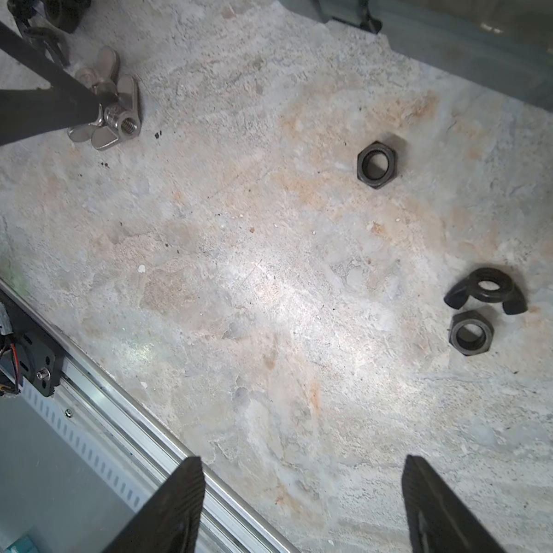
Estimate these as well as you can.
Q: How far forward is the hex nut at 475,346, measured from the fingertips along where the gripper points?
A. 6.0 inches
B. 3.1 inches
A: B.
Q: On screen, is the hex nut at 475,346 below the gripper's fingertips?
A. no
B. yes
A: A.
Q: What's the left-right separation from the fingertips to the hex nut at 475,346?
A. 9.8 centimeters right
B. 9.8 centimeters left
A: A.
